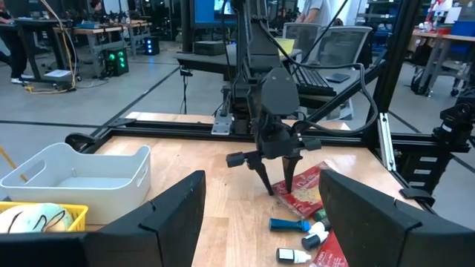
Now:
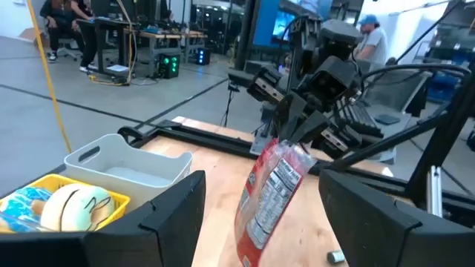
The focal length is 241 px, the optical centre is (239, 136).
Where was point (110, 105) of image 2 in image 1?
[59, 115]
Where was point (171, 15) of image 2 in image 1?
[104, 6]
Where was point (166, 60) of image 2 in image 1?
[112, 56]
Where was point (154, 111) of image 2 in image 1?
[111, 112]
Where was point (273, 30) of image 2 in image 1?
[214, 6]
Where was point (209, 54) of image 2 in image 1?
[158, 42]
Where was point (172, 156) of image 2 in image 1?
[129, 153]
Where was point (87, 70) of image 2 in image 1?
[21, 81]
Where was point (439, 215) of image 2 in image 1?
[392, 156]
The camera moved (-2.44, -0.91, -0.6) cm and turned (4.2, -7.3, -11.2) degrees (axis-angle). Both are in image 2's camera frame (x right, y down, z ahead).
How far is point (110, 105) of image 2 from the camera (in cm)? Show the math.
Match in image 1: (59, 115)
Lens distortion: small
Without the rotation = (59, 115) rotated by (-4.2, 7.3, 11.2) degrees = (109, 105)
Shift in x = 109 - 110 = -1 px, too small to triangulate
Depth ≈ 295.5 cm
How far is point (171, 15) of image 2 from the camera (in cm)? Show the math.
Match in image 1: (104, 6)
Lens distortion: small
Without the rotation = (104, 6) rotated by (-4.2, 7.3, 11.2) degrees = (169, 15)
Shift in x = 169 - 171 = -2 px, too small to triangulate
Depth ≈ 474.8 cm
